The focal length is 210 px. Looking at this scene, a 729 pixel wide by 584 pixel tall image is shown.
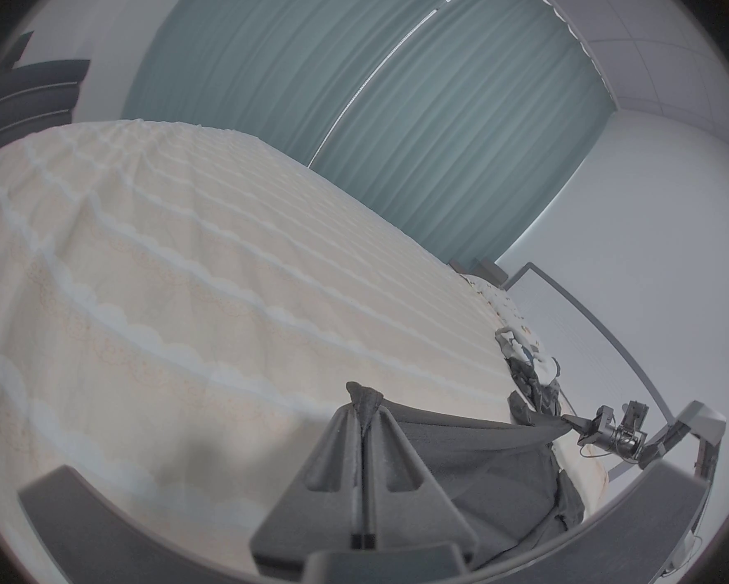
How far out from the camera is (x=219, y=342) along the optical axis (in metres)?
0.133

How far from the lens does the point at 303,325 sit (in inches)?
7.91

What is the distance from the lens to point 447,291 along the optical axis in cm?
75.8

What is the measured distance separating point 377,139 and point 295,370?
1476mm

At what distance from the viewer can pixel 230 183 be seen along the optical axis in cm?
32.3

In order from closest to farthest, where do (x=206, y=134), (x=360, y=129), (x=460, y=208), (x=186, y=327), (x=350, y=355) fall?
1. (x=186, y=327)
2. (x=350, y=355)
3. (x=206, y=134)
4. (x=360, y=129)
5. (x=460, y=208)

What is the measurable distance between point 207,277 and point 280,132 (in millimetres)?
1433

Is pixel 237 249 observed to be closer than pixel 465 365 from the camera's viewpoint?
Yes

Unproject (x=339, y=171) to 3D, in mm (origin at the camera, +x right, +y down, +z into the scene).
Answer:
(-163, -795, 1306)

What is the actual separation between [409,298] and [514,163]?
165.0cm

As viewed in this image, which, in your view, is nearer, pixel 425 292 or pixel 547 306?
pixel 425 292

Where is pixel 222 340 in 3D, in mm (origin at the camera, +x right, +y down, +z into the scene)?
(-103, 35, 135)

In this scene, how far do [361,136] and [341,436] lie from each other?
1526 mm

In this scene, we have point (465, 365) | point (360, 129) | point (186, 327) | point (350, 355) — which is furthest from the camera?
point (360, 129)

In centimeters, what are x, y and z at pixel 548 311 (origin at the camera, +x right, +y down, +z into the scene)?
(125.3, 12.1, 117.9)

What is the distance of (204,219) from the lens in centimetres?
21.2

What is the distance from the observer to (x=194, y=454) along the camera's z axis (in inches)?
2.94

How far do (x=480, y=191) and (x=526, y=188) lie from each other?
427 millimetres

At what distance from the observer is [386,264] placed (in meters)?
0.515

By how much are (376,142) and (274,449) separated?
153.3cm

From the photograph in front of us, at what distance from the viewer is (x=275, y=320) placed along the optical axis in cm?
18.3

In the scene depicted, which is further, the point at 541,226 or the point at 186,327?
the point at 541,226

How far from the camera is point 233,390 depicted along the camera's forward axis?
0.380 feet
